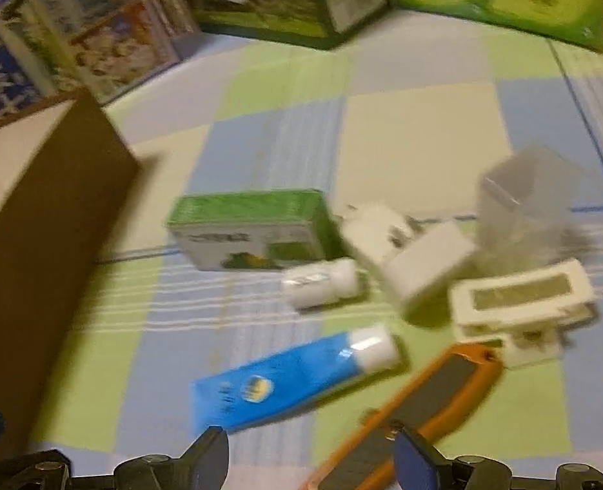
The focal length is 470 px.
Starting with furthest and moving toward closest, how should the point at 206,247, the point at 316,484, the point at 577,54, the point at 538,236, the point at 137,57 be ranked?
the point at 137,57
the point at 577,54
the point at 206,247
the point at 538,236
the point at 316,484

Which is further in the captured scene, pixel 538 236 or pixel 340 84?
pixel 340 84

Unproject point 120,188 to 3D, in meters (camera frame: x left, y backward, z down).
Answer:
(0.181, -0.465, -0.061)

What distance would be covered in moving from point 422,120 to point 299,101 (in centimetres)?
13.4

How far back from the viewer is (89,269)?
418mm

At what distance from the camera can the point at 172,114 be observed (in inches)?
21.65

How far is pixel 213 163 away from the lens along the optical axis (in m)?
0.461

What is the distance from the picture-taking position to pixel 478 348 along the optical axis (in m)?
0.253

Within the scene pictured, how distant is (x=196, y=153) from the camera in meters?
0.482

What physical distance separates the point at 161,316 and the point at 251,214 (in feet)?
0.372

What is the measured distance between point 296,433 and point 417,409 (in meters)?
0.076

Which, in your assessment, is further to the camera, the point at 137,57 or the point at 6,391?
the point at 137,57

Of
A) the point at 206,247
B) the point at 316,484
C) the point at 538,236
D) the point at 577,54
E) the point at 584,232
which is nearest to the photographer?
the point at 316,484

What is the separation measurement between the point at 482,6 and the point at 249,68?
284 millimetres

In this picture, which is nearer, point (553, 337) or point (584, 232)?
point (553, 337)

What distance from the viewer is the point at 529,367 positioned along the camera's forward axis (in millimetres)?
252

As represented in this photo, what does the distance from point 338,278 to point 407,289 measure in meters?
0.057

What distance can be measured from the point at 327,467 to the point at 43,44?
1.956ft

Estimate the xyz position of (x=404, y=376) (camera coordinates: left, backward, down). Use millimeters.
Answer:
(-61, -273, 77)

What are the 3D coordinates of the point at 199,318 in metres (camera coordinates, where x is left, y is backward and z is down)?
(0.075, -0.348, 0.053)

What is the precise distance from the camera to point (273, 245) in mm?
328

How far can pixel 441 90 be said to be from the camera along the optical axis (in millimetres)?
435

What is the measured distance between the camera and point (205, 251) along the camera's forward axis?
0.357 m
